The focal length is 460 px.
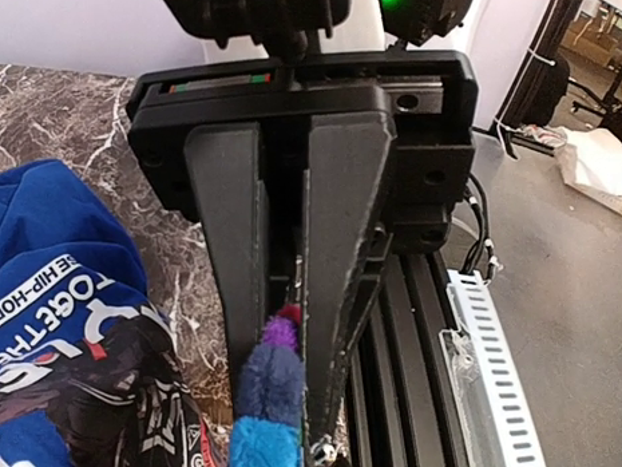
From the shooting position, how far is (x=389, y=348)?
34.1cm

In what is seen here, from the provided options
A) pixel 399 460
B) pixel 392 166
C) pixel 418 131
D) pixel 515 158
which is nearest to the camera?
pixel 392 166

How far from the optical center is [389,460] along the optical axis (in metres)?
0.268

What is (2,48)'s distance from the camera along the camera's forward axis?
20.81 inches

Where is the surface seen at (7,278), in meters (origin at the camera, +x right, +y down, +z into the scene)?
(-0.167, 0.025, 0.214)

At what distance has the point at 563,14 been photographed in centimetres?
54.8

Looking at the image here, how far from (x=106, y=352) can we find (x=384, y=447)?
187mm

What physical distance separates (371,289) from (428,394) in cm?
21.4

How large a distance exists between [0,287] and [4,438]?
4.99 inches

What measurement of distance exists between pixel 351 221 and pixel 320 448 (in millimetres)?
48

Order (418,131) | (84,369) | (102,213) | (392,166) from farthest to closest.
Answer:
(102,213) → (84,369) → (418,131) → (392,166)

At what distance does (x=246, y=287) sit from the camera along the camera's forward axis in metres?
0.098

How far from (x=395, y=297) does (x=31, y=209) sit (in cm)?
28.4

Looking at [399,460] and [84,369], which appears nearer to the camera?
[84,369]

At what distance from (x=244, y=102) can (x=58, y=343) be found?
0.164 meters

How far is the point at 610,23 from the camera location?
415.7 cm

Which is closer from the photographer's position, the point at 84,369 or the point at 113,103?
the point at 84,369

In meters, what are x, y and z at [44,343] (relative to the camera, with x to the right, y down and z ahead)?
(-0.133, 0.056, 0.199)

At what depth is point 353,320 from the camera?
13.0 cm

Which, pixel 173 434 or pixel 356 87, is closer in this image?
pixel 356 87

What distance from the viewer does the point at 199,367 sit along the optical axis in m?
0.279

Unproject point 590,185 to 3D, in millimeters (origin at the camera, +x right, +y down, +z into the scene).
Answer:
(426, -72, 609)

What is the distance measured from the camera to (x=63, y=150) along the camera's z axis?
39.4 centimetres
